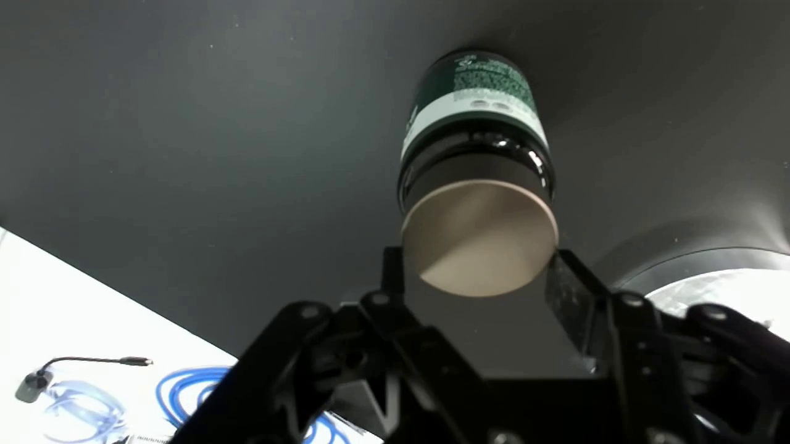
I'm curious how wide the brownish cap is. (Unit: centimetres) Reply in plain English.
The real width of the brownish cap is roughly 5.2 cm.

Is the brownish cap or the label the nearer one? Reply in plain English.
Of the brownish cap and the label, the one in front from the camera's view is the brownish cap.

